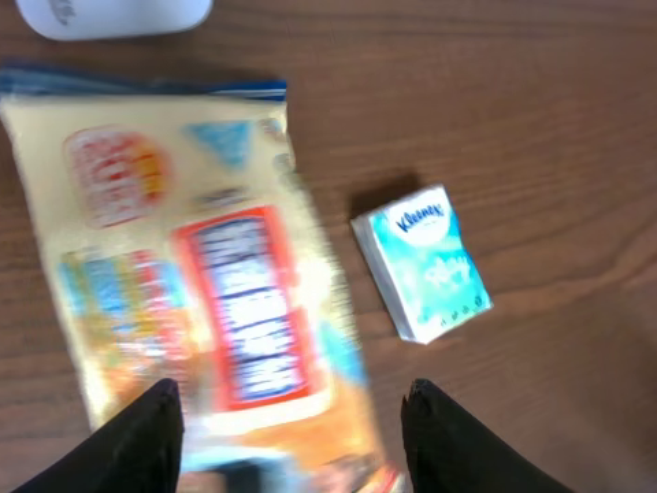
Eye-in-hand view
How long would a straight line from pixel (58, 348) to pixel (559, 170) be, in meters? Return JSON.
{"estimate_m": 0.333}
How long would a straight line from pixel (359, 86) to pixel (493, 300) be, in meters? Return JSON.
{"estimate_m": 0.158}
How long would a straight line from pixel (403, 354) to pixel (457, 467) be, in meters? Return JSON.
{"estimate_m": 0.200}
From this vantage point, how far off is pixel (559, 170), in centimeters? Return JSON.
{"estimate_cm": 32.9}
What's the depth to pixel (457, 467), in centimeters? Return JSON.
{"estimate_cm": 6.5}
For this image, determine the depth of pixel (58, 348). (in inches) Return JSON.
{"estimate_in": 7.6}
